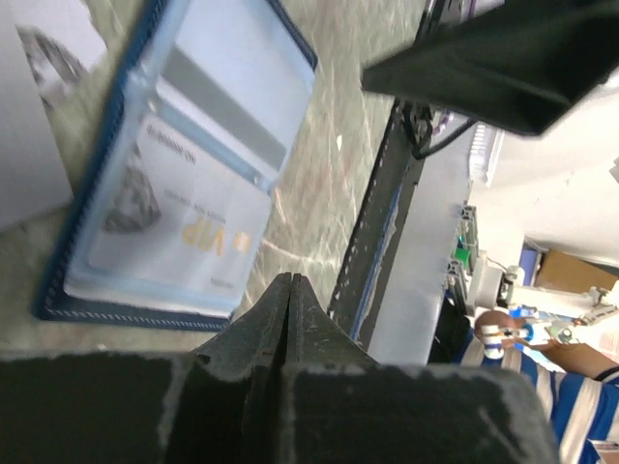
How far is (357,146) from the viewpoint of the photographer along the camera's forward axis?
1.070 ft

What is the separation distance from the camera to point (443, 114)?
0.511 metres

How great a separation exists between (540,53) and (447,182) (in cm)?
53.2

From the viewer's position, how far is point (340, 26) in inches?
10.56

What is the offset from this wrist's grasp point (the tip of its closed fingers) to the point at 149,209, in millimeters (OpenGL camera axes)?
(-53, 27, -5)

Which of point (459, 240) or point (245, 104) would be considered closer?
point (245, 104)

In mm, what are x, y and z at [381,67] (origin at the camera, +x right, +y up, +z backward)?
(28, 65, -164)

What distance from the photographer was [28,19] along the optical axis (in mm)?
113

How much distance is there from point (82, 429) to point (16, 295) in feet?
0.388

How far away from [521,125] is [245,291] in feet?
0.515

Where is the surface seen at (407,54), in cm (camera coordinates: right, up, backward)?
(3.7, 6.7, -15.8)

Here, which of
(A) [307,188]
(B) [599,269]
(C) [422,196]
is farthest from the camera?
(B) [599,269]

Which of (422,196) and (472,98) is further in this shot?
(422,196)

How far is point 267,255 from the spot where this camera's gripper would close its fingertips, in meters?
0.096

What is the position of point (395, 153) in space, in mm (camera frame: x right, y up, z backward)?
(84, 77, -408)

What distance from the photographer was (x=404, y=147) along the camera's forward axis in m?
0.427

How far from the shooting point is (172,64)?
149 millimetres

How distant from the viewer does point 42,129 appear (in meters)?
0.121

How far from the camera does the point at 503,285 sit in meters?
1.067

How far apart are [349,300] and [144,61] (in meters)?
0.276

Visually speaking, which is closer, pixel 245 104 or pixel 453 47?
pixel 453 47

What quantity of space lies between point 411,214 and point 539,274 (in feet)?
7.210

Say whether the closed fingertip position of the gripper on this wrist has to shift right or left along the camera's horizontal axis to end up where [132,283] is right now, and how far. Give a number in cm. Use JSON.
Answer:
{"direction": "left", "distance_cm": 6.2}

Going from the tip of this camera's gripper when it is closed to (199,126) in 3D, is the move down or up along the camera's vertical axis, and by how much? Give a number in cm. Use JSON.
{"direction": "up", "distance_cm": 6.0}

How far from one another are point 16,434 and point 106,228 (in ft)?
0.414

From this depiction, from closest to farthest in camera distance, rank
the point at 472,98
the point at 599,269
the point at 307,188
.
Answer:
1. the point at 472,98
2. the point at 307,188
3. the point at 599,269

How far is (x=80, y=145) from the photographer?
0.134 meters
